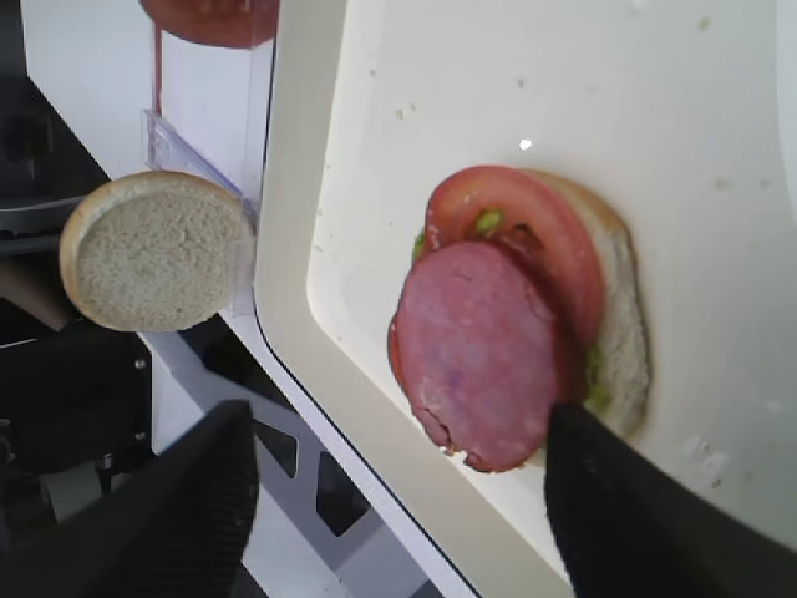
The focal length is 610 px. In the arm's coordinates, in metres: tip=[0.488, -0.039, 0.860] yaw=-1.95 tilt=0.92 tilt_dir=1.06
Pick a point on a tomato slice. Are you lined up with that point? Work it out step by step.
Tomato slice: at (538, 227)
Spot straight below the gripper: (568, 379)
Gap right in the picture ≈ -0.016 m
Gap up in the picture ≈ 0.035 m
Picture right, in the arm's axes = (cos(yaw), sin(yaw)) = (cos(-1.95), sin(-1.95)) = (-0.370, -0.929)
Picture up, in the arm's axes = (-sin(yaw), cos(yaw)) = (0.929, -0.370)
Move = gap right × picture right + gap up × picture up = -0.016 × (-0.370, -0.929) + 0.035 × (0.929, -0.370) = (0.038, 0.002) m
Target = tip + move = (0.488, -0.039) + (0.038, 0.002) = (0.526, -0.037) m
Distance to move = √(0.038² + 0.002²) = 0.038 m
Lined up (within 0.02 m)? 0.038 ≥ 0.02, so no
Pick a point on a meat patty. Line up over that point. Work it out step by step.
Meat patty: at (482, 349)
Spot straight below the gripper: (568, 379)
Gap right in the picture ≈ -0.022 m
Gap up in the picture ≈ 0.002 m
Picture right, in the arm's axes = (cos(yaw), sin(yaw)) = (cos(-1.95), sin(-1.95)) = (-0.370, -0.929)
Picture up, in the arm's axes = (-sin(yaw), cos(yaw)) = (0.929, -0.370)
Move = gap right × picture right + gap up × picture up = -0.022 × (-0.370, -0.929) + 0.002 × (0.929, -0.370) = (0.010, 0.020) m
Target = tip + move = (0.488, -0.039) + (0.010, 0.020) = (0.498, -0.019) m
Distance to move = √(0.010² + 0.020²) = 0.022 m
Lined up before moving (within 0.02 m)? 0.022 ≥ 0.02, so no
